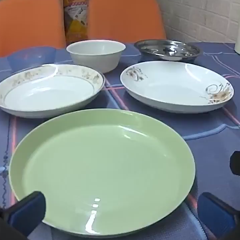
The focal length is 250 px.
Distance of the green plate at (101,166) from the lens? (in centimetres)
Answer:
Depth: 25 centimetres.
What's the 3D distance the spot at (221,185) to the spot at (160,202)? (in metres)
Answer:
It's about 0.07 metres.
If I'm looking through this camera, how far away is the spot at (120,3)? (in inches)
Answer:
About 42 inches from the camera.
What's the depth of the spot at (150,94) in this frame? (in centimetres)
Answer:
40 centimetres or so.
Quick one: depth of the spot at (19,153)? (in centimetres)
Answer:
Maybe 25 centimetres.
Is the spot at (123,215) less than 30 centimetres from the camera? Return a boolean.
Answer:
true
